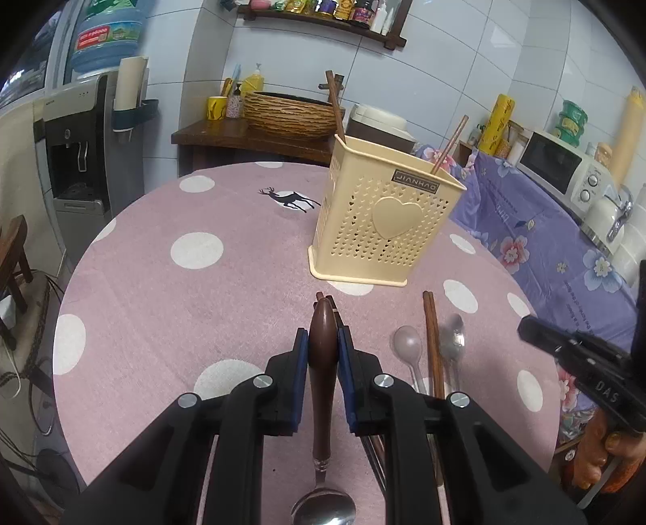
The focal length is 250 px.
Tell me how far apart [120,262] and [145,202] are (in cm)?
14.8

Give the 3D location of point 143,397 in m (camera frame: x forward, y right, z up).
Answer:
(0.139, -0.144, -0.101)

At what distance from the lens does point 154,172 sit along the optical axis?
2.497 ft

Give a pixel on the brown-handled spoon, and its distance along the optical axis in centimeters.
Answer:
[323, 388], 11.2 centimeters

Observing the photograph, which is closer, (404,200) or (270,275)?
(404,200)

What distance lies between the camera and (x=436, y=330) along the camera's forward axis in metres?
0.272

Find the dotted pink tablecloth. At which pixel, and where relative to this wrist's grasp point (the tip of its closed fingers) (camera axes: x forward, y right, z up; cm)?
(202, 291), offset (10.5, -12.6, 1.4)

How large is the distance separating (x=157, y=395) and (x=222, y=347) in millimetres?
75

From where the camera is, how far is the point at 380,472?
143mm

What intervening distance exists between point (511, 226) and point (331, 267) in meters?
0.866

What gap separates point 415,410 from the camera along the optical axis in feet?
0.204

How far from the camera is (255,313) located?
23.5 cm

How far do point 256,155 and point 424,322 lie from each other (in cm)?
81.2

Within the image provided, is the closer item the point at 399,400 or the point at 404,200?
the point at 399,400

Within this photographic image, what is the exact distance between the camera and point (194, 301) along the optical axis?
0.735ft

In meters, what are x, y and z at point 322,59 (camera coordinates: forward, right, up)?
(0.831, -0.004, 0.977)

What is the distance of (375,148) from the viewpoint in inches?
9.90

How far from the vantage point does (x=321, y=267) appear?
28.8 centimetres

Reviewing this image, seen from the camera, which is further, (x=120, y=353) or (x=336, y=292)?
(x=336, y=292)
